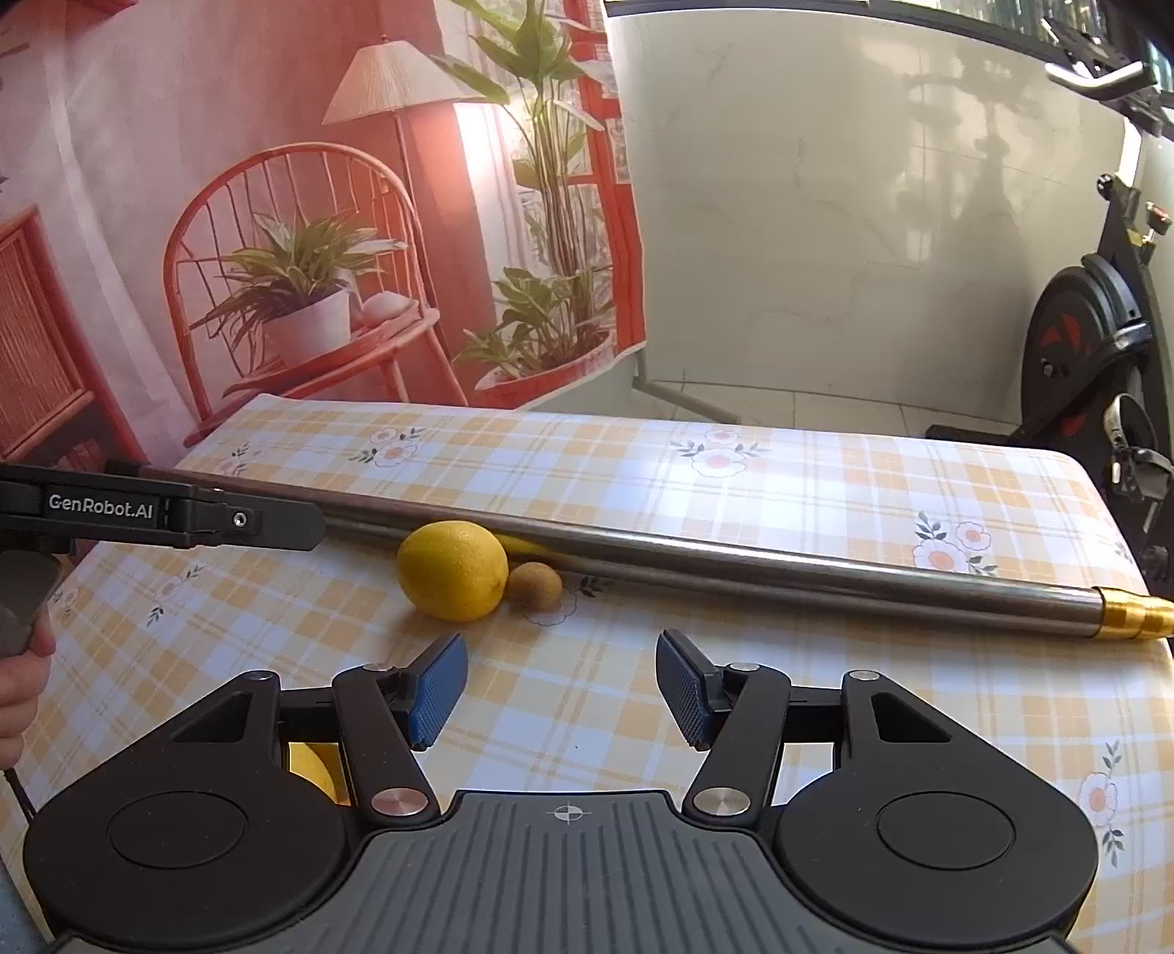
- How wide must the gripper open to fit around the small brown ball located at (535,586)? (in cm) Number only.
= 2.9
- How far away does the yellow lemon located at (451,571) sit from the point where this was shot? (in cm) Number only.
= 27.4
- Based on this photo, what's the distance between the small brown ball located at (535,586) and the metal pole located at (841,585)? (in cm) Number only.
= 16.0
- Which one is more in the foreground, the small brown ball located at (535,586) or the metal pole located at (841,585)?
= metal pole
